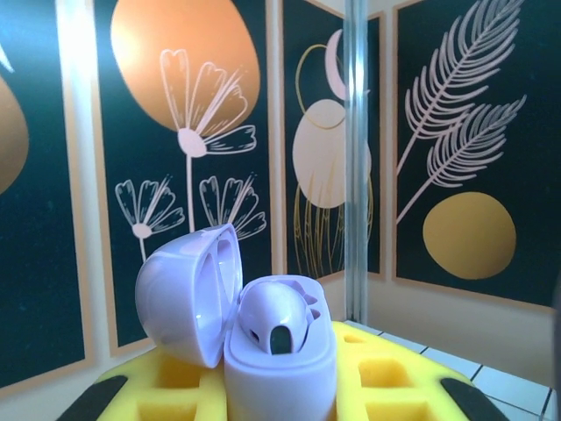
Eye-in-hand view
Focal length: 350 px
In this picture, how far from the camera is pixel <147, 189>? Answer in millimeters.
515mm
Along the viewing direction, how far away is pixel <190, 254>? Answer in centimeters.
6.7cm
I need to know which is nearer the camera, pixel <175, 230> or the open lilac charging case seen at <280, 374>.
The open lilac charging case seen at <280, 374>
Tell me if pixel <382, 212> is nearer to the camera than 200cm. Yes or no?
Yes
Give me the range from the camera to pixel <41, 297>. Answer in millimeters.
428mm
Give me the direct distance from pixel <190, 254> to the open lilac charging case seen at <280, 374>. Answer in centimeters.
2.7cm
